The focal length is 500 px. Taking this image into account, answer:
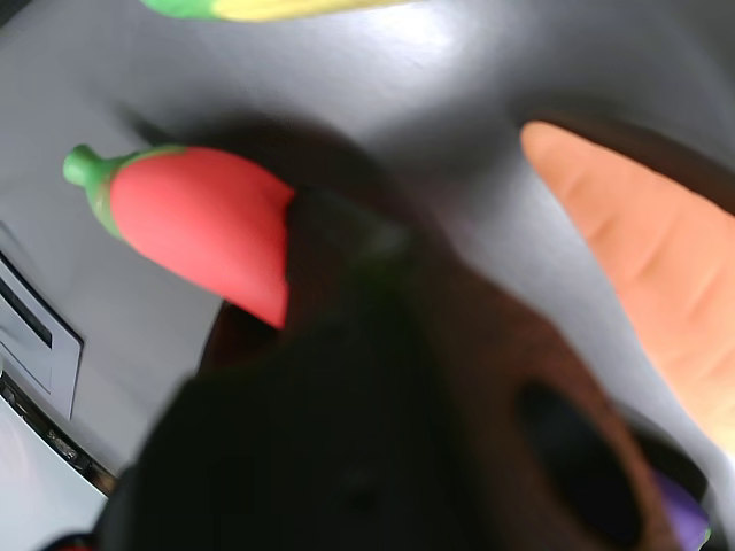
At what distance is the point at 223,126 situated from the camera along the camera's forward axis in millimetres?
133

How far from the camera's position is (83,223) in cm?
18.1

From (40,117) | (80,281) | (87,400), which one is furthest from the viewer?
(87,400)

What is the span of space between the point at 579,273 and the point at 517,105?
0.159ft

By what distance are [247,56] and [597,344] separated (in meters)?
0.128

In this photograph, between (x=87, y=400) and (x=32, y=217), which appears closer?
(x=32, y=217)

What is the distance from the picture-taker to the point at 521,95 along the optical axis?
0.101 metres

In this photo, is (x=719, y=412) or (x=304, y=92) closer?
(x=719, y=412)

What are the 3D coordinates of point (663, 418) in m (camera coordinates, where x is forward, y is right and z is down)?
(0.139, 0.108, 0.049)

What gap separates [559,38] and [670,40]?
0.027 m

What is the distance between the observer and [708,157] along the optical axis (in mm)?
90

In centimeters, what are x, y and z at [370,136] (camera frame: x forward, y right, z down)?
(12.1, 0.4, -3.6)

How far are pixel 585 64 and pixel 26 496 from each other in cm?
54.6

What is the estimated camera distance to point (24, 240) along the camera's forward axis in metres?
0.210

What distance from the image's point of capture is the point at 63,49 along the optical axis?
13.4 cm

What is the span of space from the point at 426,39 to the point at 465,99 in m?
0.017

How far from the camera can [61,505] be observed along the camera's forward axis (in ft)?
1.246

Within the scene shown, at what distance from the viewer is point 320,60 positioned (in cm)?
11.2

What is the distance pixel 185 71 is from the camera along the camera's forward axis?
126 millimetres

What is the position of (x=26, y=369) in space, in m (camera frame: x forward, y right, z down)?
(0.314, -0.261, 0.072)

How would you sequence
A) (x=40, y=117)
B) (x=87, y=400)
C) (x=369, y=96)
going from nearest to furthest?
1. (x=369, y=96)
2. (x=40, y=117)
3. (x=87, y=400)

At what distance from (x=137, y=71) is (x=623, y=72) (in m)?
0.136

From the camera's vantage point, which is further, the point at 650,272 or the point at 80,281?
the point at 80,281
